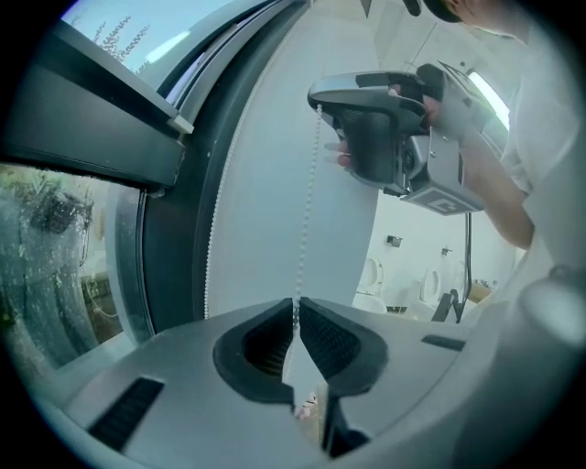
- the point at (273, 317) range from camera: 77mm
- true distance the point at (278, 198) to the point at (395, 256): 1964mm
- farther from camera (the point at (395, 256) vs the point at (278, 198)): The point at (395, 256)
- depth at the point at (412, 251): 1549mm
